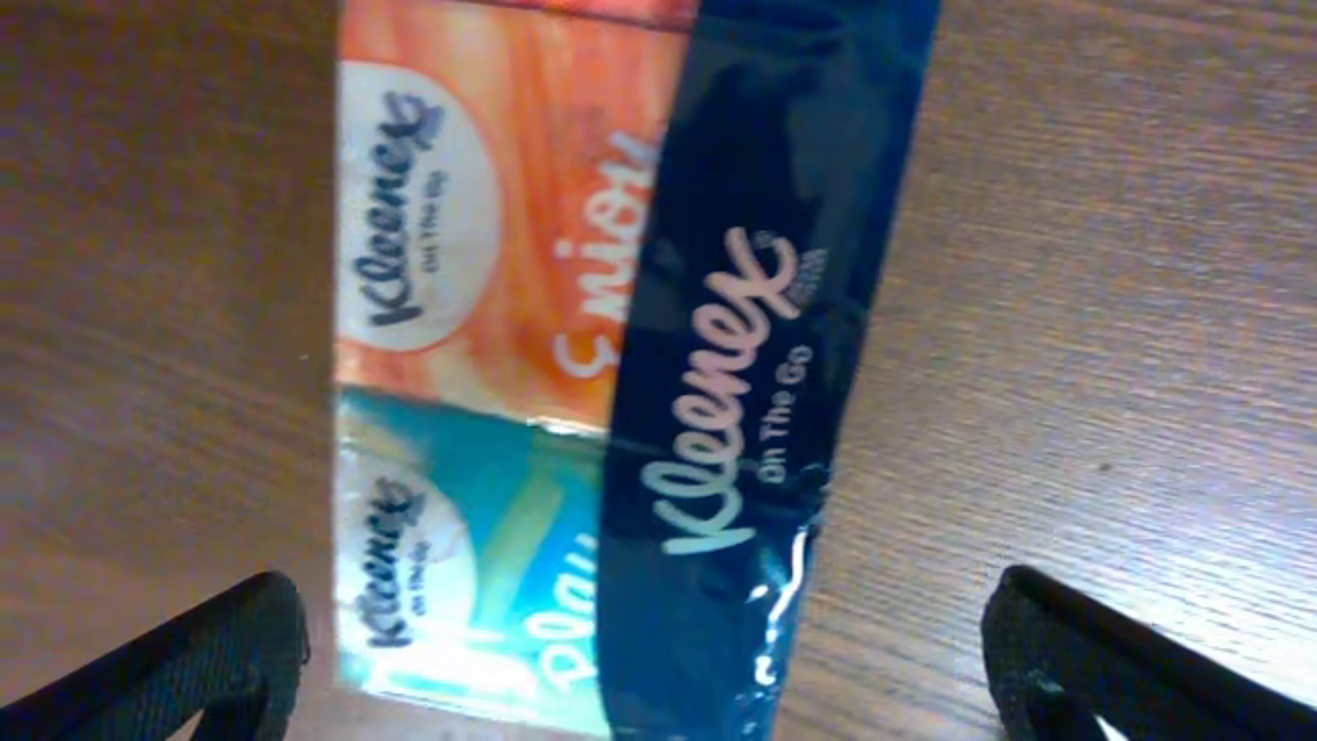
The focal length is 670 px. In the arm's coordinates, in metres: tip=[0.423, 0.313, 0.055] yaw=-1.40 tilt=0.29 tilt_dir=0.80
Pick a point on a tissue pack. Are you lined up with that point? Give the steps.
Tissue pack: pixel (618, 371)
Spot straight below the gripper: (654, 603)
Offset right in the picture ≈ -0.004 m
Offset up in the picture ≈ 0.035 m
Picture right, in the arm's axes = (cos(yaw), sin(yaw)) = (cos(-1.40), sin(-1.40)) = (0.170, -0.985)
Picture up, in the arm's axes = (-sin(yaw), cos(yaw)) = (0.985, 0.170)
Move = offset right * picture right + offset up * picture up = -0.004 * (0.170, -0.985) + 0.035 * (0.985, 0.170) = (0.034, 0.010) m
Goal = tip + move = (0.423, 0.313) + (0.034, 0.010) = (0.457, 0.323) m
Length of the move = sqrt(0.034^2 + 0.010^2) = 0.035 m
Lined up (within 0.02 m)? 0.035 >= 0.02, so no
